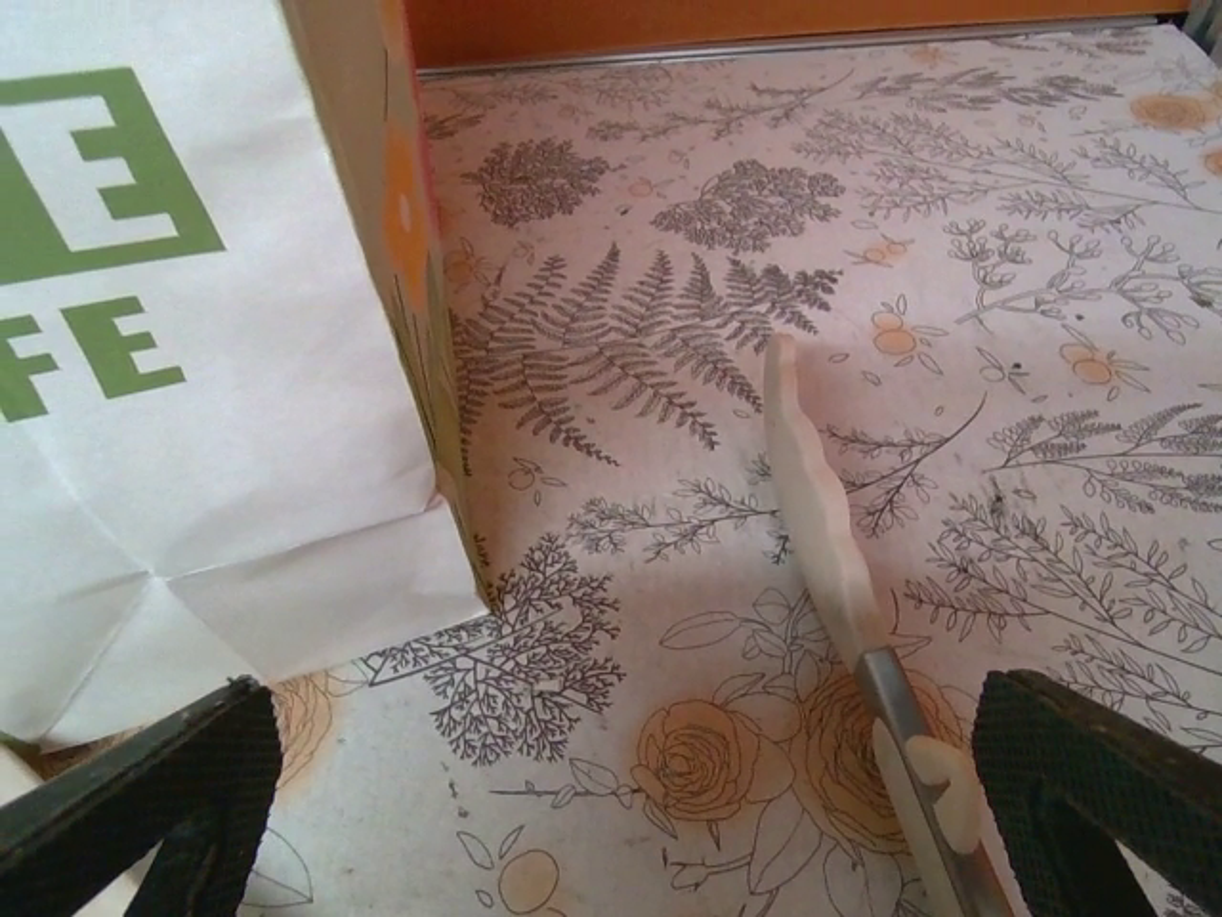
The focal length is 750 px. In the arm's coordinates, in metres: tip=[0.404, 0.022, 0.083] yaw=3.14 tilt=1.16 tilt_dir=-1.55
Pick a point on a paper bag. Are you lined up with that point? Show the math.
Paper bag: at (226, 511)
Spot straight below the gripper: (650, 845)
Offset right in the picture ≈ -0.071 m
Offset up in the picture ≈ 0.041 m
Picture right, in the arm's axes = (cos(yaw), sin(yaw)) = (cos(3.14), sin(3.14)) = (-1.000, 0.002)
Picture up, in the arm's axes = (-sin(yaw), cos(yaw)) = (-0.002, -1.000)
Move = offset right · picture right + offset up · picture up = -0.071 · (-1.000, 0.002) + 0.041 · (-0.002, -1.000) = (0.071, -0.041) m
Target = tip + move = (0.404, 0.022) + (0.071, -0.041) = (0.475, -0.019) m
Distance to move = √(0.071² + (-0.041)²) = 0.082 m
Lined up (within 0.02 m)? 0.082 ≥ 0.02, so no
